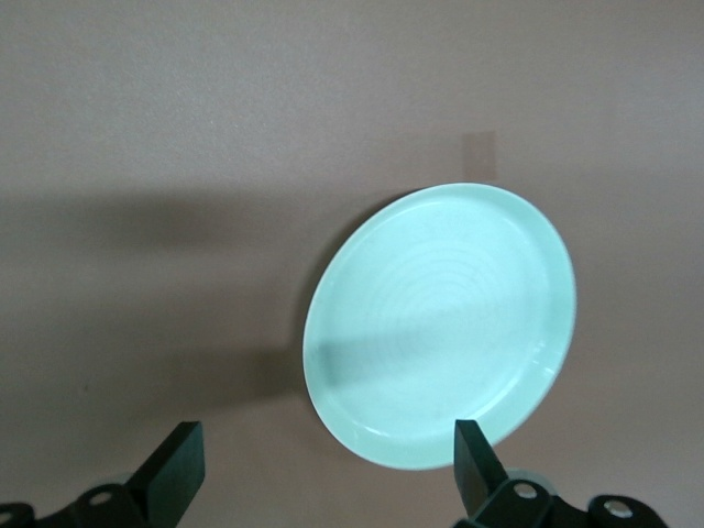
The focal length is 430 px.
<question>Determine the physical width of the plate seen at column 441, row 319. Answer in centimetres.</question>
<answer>Looks like 18.5 centimetres.</answer>
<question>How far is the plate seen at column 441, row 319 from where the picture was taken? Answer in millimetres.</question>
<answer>Close to 272 millimetres.</answer>
